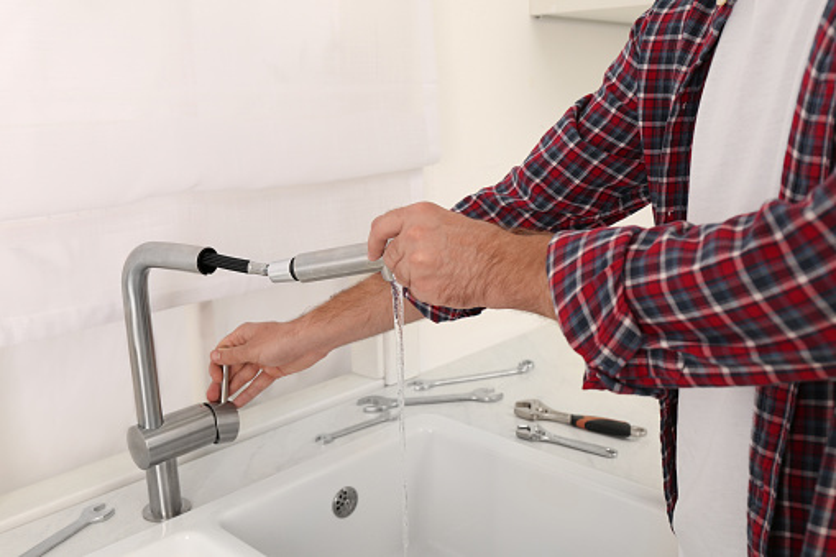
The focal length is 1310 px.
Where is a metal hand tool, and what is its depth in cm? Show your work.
Position in the image: (427, 400)
Endpoints: (357, 403), (501, 395)
Size in the image = √((501 - 357)² + (403 - 395)²) = 144 px
Actual size ≈ 20.8 cm
Distance = focal length × actual size / size in the image = 1310 × 20.8 / 144 = 189.2 cm
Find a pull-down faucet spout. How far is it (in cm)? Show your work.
Position in the image: (197, 419)
Endpoints: (145, 515), (253, 262)
Size in the image = √((253 - 145)² + (515 - 262)²) = 275 px
Actual size ≈ 31.8 cm
Distance = focal length × actual size / size in the image = 1310 × 31.8 / 275 = 151.5 cm
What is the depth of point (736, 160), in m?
1.336
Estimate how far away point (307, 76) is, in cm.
169.7
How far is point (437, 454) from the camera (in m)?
1.793
